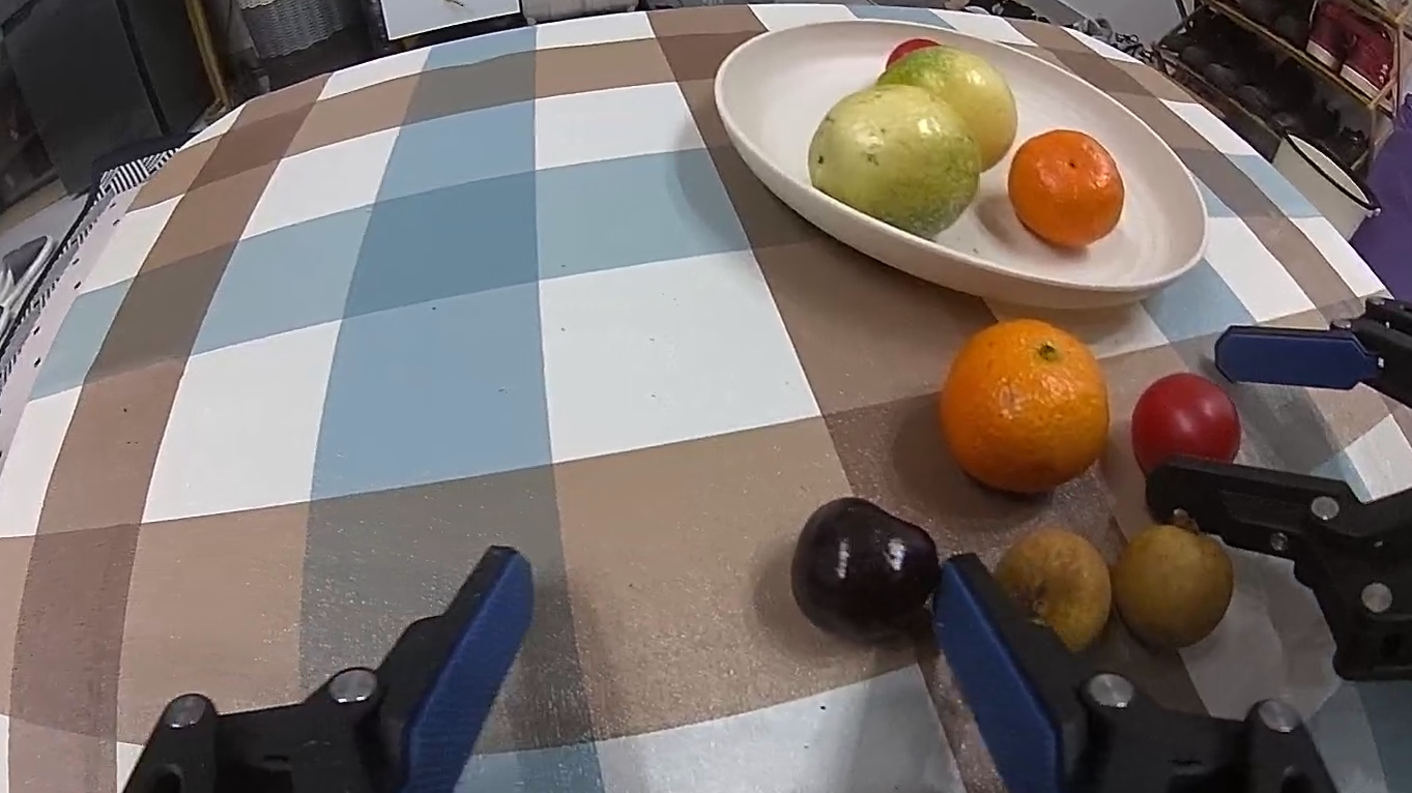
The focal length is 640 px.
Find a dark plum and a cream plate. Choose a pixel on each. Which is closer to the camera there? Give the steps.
Dark plum: pixel (864, 567), depth ~ 10.7 cm
Cream plate: pixel (778, 86), depth ~ 24.3 cm
Comparison: 10.7 < 24.3
Answer: dark plum
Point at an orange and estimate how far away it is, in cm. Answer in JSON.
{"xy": [1026, 404], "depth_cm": 12.1}
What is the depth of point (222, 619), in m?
0.108
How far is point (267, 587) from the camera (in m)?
0.116
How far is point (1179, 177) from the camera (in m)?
0.204
